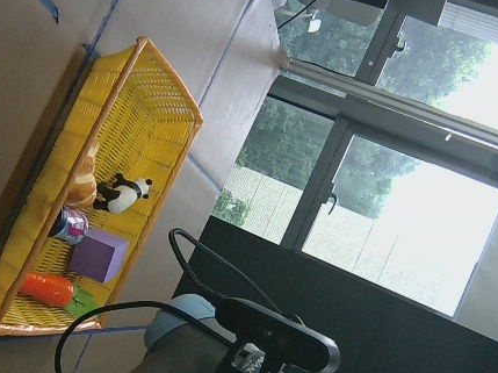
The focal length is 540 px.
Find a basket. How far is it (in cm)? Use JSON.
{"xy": [134, 106], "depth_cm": 81.8}
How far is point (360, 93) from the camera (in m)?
1.41
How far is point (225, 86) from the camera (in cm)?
117.7
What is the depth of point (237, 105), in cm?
130.6
